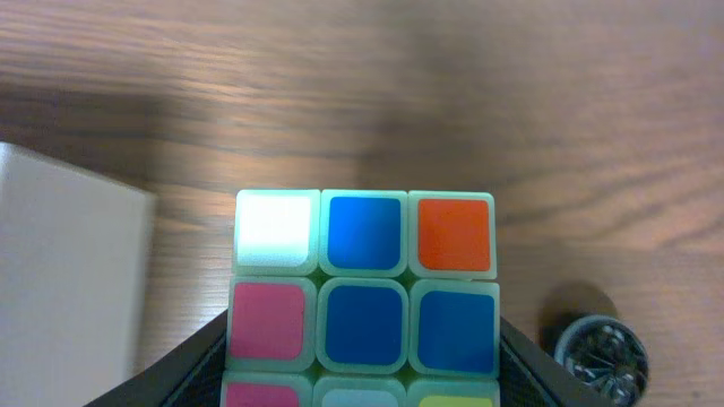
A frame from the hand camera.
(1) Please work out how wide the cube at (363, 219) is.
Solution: The cube at (363, 219): about 1.7 centimeters.
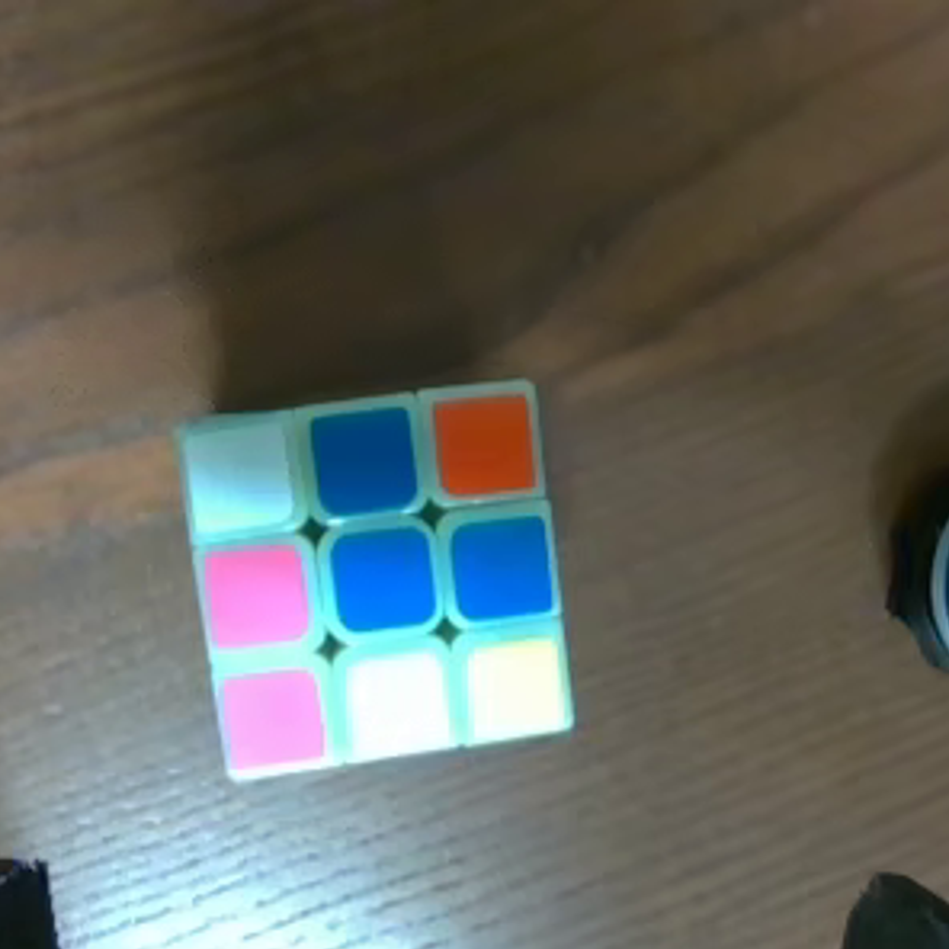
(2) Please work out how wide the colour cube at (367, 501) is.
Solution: The colour cube at (367, 501): about 5.5 centimeters.
